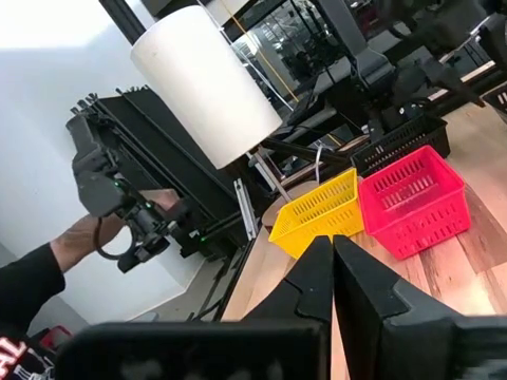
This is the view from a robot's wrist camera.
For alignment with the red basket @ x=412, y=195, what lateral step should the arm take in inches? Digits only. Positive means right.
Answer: +5.8
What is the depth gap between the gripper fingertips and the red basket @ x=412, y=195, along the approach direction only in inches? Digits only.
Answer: 14.3
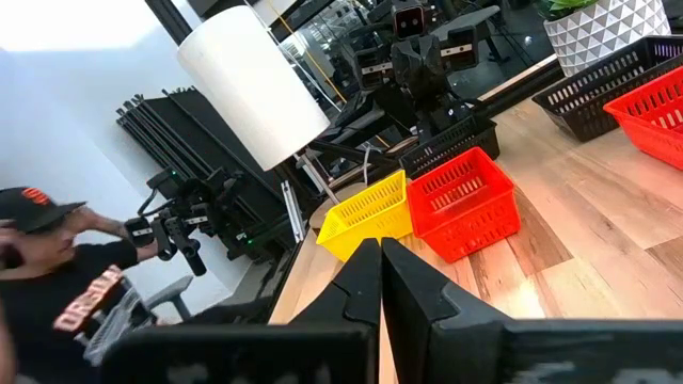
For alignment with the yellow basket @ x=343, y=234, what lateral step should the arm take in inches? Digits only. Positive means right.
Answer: -0.7
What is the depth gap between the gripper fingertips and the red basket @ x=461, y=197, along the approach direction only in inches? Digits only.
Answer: 14.3
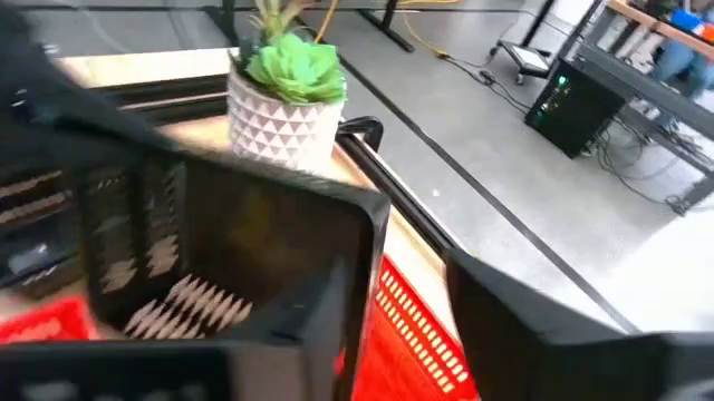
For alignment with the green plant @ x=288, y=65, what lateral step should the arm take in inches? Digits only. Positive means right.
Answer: -3.4
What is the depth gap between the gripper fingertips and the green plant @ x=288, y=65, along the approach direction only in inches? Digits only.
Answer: 11.5
